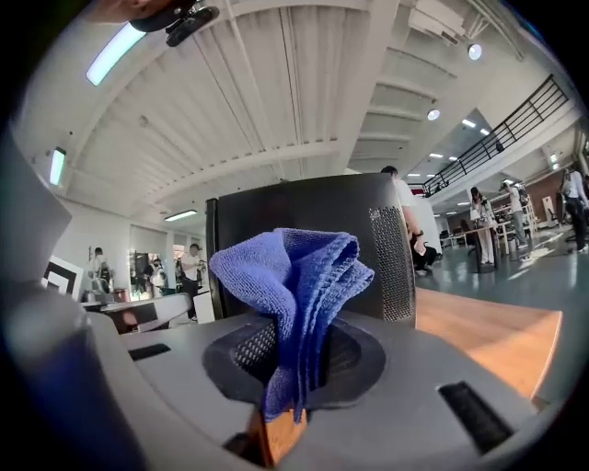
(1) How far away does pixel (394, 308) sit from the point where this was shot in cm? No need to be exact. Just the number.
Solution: 19
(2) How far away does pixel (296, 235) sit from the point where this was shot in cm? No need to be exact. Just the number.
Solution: 11
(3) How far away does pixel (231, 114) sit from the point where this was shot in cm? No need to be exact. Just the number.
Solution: 135
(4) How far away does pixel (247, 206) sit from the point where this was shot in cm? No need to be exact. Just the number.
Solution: 24
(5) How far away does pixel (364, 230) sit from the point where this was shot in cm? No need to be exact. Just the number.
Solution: 22
